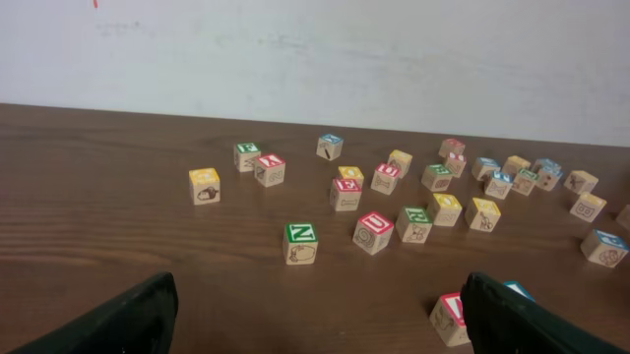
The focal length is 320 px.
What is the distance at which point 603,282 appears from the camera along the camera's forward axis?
1.199 ft

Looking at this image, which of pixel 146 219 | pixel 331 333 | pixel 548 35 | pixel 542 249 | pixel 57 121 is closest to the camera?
pixel 331 333

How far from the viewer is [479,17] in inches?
22.67

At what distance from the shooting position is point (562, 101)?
708 millimetres

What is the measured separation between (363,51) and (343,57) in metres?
0.039

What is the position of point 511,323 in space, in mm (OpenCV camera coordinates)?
(42, 31, 68)

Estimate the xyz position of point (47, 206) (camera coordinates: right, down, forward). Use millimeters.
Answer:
(-285, 30, 334)

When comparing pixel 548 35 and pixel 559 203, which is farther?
pixel 548 35

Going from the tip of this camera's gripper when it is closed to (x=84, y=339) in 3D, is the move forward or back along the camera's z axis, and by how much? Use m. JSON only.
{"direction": "back", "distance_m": 0.033}

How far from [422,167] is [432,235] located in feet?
0.584

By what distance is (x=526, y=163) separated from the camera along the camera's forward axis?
0.548m

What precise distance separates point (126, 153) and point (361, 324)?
1.258ft

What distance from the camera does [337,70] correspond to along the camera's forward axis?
0.583m

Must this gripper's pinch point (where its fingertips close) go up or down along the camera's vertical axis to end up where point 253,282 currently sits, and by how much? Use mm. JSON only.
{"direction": "down", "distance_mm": 62}

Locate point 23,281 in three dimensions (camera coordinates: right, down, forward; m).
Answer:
(-0.240, 0.085, 0.258)

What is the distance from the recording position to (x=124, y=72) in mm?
524

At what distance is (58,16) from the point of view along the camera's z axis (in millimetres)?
470

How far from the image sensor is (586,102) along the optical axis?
721mm

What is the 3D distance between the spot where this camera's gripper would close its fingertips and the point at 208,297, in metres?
0.212

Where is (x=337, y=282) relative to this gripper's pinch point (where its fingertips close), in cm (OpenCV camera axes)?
(2.0, 6.7, 21.2)

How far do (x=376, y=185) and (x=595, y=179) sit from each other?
39.9 cm

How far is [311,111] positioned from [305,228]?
13.66 inches

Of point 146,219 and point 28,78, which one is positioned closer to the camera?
point 146,219

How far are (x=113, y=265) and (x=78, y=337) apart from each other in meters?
0.266

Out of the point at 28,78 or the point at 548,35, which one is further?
the point at 548,35

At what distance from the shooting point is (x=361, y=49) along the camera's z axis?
0.571 m

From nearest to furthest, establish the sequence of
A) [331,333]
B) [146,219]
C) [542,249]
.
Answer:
[331,333] < [146,219] < [542,249]
